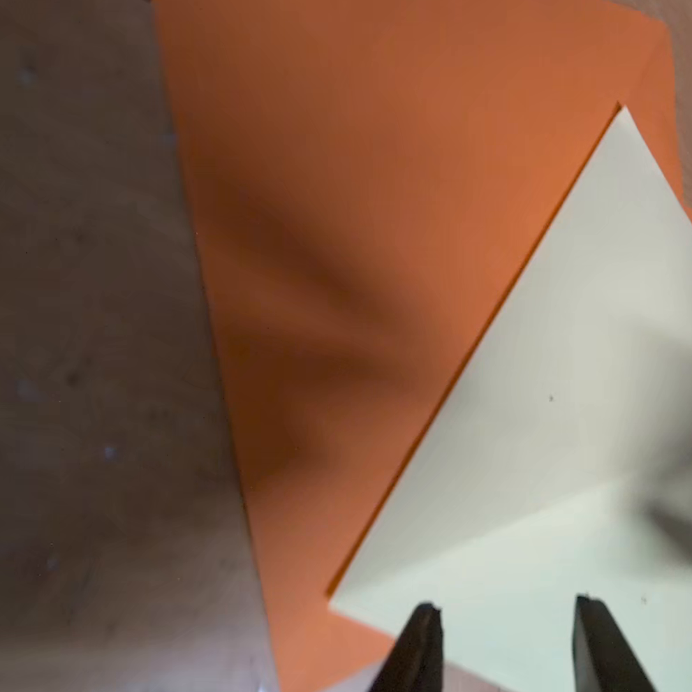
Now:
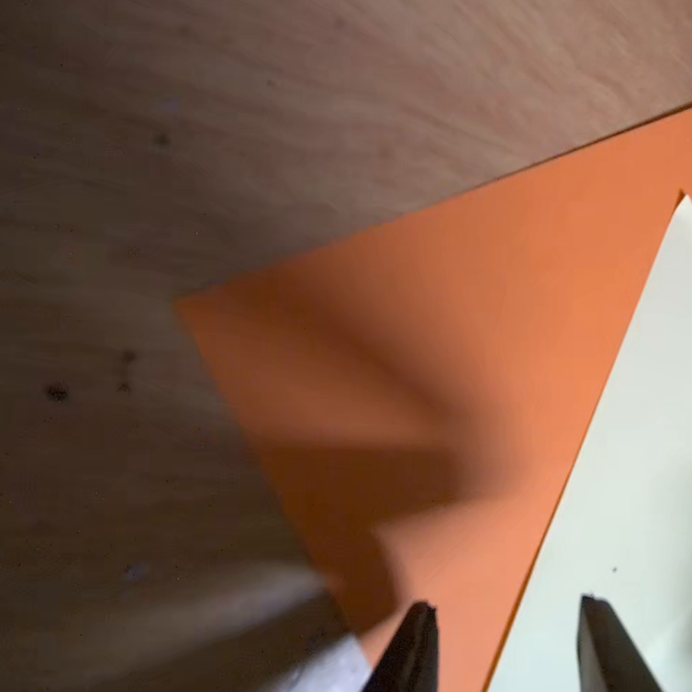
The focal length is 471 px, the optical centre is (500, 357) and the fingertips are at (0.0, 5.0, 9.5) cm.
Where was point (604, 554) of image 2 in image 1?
[540, 379]
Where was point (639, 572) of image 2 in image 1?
[576, 410]
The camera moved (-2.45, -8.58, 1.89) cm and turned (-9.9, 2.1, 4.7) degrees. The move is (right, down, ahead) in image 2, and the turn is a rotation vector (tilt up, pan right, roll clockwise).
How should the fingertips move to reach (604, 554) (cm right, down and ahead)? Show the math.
Same point in image 1: (540, 379)
Lens distortion: small
Without the rotation = (540, 379) rotated by (9.9, -2.1, -4.7) degrees = (521, 295)
Shift in y = 295 - 554 = -259 px
Pixels from centre = 295 - 357 = -62 px
Depth = (focal length * move down - pixels from centre * move ahead) / shift = (471 * (-8.58) - (-62) * 1.89) / (-259) = (-4041.18 - (-117.18)) / (-259) = -3924 / (-259) = 15.2 cm
Right of the camera ~ 3.3 cm
Down from the camera ~ 5.9 cm
Offset = (right, down, depth) - fingertips = (3.3, 5.9, 15.2) - (0.0, 5.0, 9.5) = (3.3, 0.9, 5.7) cm
Is that point where the fingertips would close? no
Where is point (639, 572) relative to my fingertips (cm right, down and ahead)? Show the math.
Same point in image 1: (576, 410)
Lens distortion: small
Without the rotation = (576, 410) rotated by (9.9, -2.1, -4.7) degrees = (559, 323)
Shift in y = 323 - 572 = -249 px
Pixels from centre = 323 - 357 = -34 px
Depth = (focal length * move down - pixels from centre * move ahead) / shift = (471 * (-8.58) - (-34) * 1.89) / (-249) = (-4041.18 - (-64.26)) / (-249) = -3976.92 / (-249) = 16.0 cm
Right of the camera ~ 4.7 cm
Down from the camera ~ 6.9 cm
Offset = (right, down, depth) - fingertips = (4.7, 6.9, 16.0) - (0.0, 5.0, 9.5) = (4.7, 1.9, 6.5) cm
Is that point where the fingertips would close? no
